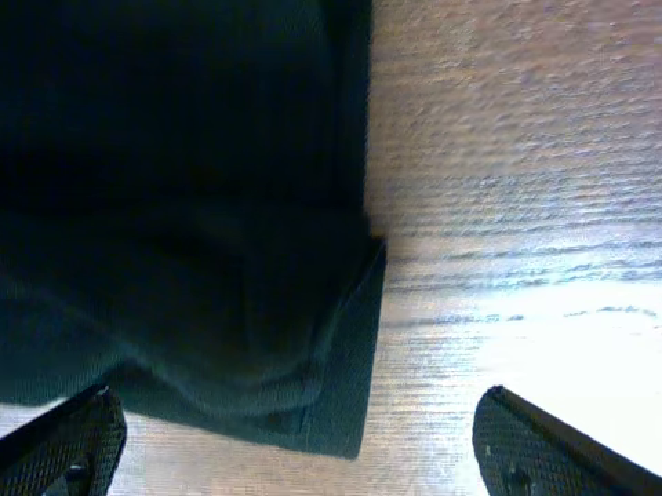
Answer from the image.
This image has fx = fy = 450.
claw tip to the fabric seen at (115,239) distance: 70 mm
